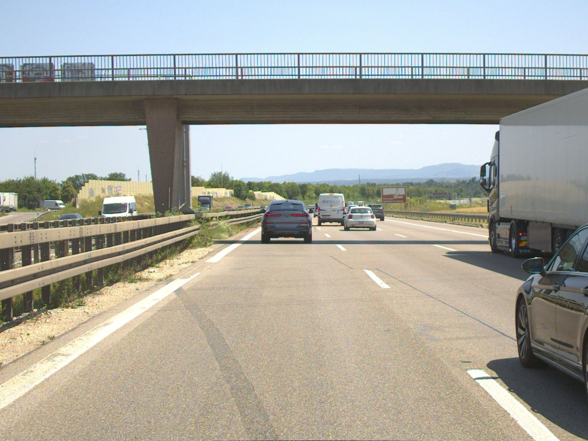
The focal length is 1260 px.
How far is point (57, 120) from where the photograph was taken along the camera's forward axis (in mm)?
49785

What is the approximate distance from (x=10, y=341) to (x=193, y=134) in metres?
44.7

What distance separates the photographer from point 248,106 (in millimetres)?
49671

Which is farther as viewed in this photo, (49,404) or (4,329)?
(4,329)

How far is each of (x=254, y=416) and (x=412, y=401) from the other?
1449 mm

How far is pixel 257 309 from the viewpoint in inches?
740

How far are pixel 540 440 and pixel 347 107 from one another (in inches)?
1644

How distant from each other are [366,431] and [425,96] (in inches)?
1602

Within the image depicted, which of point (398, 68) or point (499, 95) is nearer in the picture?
point (499, 95)

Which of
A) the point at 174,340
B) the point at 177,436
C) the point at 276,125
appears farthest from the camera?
the point at 276,125

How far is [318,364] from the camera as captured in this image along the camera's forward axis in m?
12.3

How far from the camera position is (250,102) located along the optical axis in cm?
4969

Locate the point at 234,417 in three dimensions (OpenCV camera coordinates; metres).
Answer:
(-0.43, 1.42, 9.17)

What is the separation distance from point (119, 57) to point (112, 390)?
3915cm

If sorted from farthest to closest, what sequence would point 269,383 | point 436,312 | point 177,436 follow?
point 436,312, point 269,383, point 177,436

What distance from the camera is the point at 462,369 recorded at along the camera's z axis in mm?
11959

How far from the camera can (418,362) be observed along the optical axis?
40.7ft

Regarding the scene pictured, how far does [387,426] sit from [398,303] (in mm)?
10906

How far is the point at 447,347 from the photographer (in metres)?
13.9

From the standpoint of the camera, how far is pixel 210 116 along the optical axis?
49.7 meters

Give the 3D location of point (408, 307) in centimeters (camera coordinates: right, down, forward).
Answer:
(174, 131, 1917)

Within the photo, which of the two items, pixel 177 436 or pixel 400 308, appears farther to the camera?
pixel 400 308

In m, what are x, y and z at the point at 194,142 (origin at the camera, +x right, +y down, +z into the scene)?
(-4.63, -3.60, 58.75)
